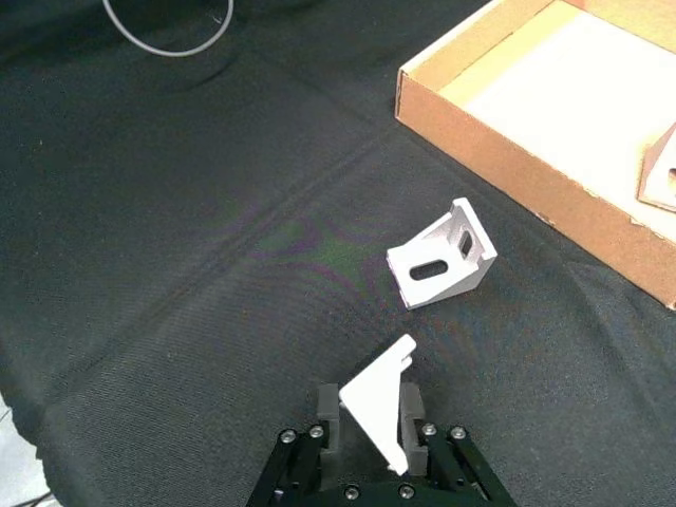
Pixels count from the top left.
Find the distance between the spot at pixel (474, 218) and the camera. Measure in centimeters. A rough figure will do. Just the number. 20
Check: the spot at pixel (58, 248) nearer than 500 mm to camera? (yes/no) Yes.
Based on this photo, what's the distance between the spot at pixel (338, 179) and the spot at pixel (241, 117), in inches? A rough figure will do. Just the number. 3
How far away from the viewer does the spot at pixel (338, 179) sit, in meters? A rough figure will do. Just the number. 0.26
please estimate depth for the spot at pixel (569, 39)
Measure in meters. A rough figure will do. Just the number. 0.32
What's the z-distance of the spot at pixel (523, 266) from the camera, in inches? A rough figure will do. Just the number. 9
